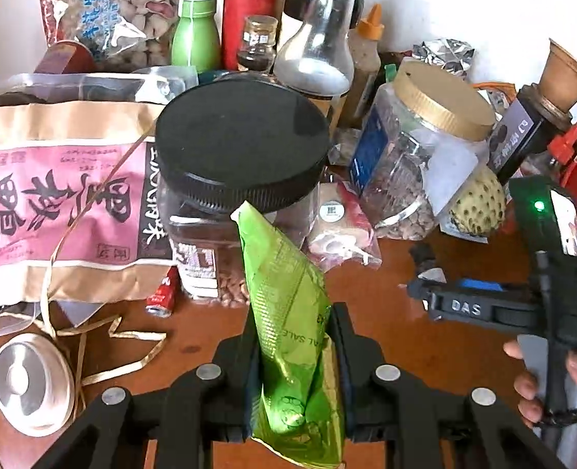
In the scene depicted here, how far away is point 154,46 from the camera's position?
12.47 inches

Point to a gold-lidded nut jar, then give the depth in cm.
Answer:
(422, 154), 20.9 cm

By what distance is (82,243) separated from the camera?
18.1 cm

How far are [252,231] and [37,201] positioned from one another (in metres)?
0.188

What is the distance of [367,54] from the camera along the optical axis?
1.009ft

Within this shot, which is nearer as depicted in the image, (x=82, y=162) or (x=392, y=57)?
(x=82, y=162)

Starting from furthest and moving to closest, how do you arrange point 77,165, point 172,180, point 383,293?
point 383,293
point 77,165
point 172,180

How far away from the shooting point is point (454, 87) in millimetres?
207

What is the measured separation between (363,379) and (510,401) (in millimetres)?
267

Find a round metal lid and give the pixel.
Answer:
(31,383)

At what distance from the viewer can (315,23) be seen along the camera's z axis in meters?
0.200

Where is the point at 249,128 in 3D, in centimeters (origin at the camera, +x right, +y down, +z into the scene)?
(-1.9, -5.1, 14.5)

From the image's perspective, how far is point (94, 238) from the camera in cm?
18.6

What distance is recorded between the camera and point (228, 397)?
71 millimetres

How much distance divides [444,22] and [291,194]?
440 millimetres

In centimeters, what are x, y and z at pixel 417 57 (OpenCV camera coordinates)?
(18.7, -26.2, 38.6)

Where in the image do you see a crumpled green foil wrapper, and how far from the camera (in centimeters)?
(289, 313), 9.4 centimeters

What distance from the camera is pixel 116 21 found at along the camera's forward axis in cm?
27.2

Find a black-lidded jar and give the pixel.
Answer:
(242,158)

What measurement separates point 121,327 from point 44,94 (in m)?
0.203

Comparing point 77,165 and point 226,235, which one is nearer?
point 226,235
